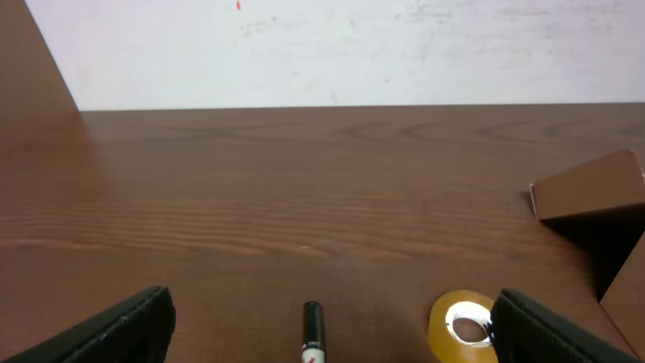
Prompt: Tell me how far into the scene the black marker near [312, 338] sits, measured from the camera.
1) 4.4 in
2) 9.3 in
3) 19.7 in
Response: 2

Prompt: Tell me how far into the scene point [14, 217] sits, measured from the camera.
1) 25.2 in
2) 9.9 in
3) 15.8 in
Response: 3

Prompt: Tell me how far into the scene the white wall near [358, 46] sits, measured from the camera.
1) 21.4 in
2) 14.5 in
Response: 1

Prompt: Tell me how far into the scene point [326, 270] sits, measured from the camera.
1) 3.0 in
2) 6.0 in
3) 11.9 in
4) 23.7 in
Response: 3

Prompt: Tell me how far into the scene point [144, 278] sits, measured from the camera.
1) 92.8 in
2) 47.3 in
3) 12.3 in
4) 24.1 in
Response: 3

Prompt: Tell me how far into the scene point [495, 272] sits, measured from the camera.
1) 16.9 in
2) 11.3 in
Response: 2

